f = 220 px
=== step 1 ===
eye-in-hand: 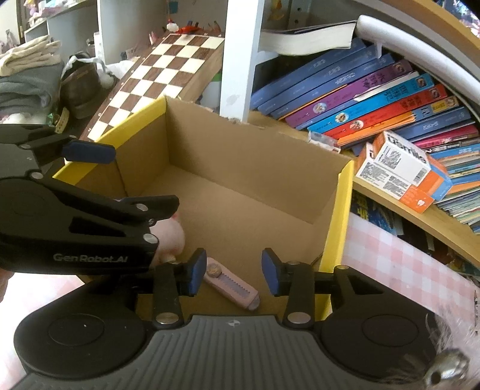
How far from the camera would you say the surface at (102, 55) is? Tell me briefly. It's roughly 0.414 meters from the lens.
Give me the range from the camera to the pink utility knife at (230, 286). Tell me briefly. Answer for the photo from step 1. Looks like 0.213 meters.
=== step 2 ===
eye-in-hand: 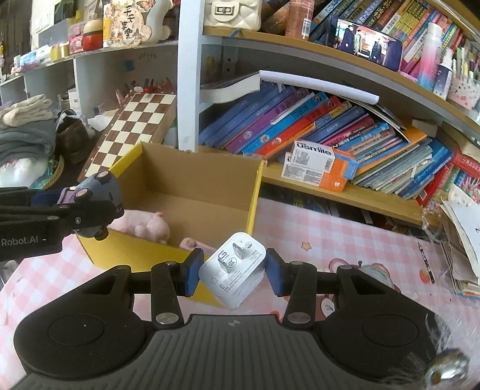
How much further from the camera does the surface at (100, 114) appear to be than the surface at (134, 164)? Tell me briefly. Close to 0.212 meters.
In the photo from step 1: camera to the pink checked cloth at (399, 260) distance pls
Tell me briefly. It's roughly 0.262 meters from the lens.
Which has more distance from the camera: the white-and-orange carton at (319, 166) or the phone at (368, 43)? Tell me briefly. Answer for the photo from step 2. The white-and-orange carton is the more distant one.
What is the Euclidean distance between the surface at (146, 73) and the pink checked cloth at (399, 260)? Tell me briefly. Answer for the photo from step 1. Approximately 0.501 meters.
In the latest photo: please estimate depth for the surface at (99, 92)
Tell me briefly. Around 0.582 meters.
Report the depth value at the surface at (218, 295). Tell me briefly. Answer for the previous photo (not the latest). Depth: 0.222 meters.
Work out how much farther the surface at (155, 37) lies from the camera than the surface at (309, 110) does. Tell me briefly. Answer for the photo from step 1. Around 0.107 meters deeper.
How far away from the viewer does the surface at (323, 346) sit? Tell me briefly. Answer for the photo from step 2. About 0.041 meters.
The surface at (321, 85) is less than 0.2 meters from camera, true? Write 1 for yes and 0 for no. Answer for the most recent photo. 0
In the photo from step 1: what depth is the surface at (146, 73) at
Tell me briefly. 0.308 meters or so.
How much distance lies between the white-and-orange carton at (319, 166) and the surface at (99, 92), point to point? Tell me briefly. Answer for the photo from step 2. About 0.703 meters.
